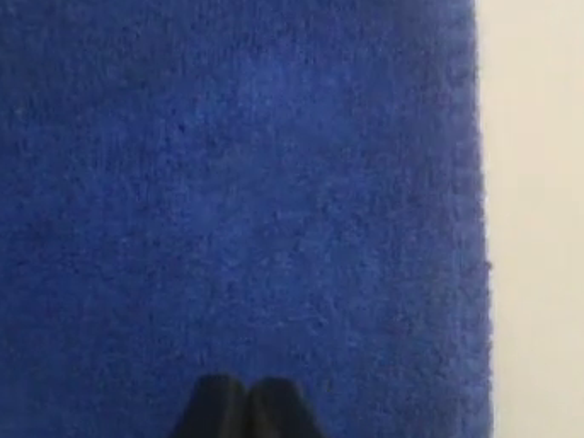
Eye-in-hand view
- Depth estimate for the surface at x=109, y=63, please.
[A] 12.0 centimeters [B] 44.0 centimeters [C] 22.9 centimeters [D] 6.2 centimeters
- [A]
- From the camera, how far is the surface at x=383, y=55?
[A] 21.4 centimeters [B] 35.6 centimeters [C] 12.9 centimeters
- [C]
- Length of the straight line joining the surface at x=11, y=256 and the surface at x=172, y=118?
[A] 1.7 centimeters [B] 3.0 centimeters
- [B]
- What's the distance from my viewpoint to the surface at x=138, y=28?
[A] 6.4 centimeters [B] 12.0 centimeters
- [B]
